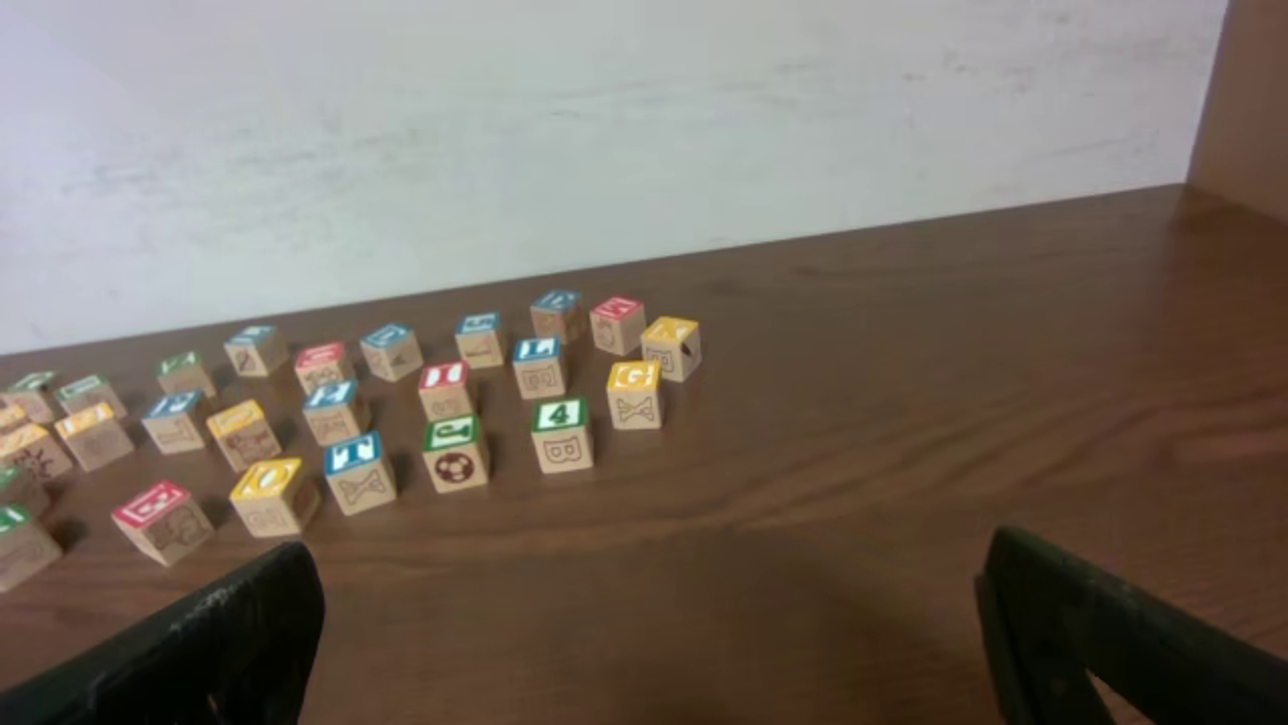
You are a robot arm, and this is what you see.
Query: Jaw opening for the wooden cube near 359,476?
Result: Looks like 3.1 centimeters.
